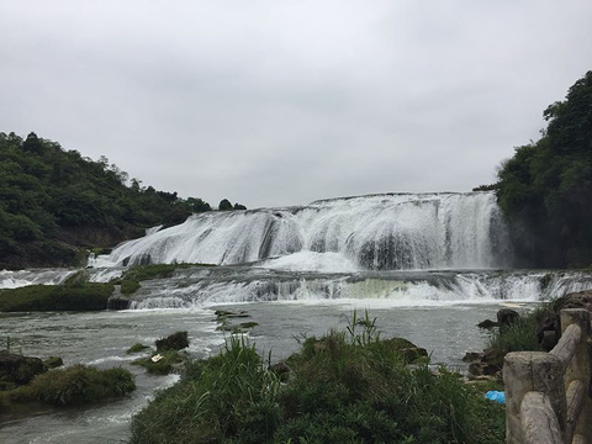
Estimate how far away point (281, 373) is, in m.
6.34
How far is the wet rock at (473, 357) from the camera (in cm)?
913.3
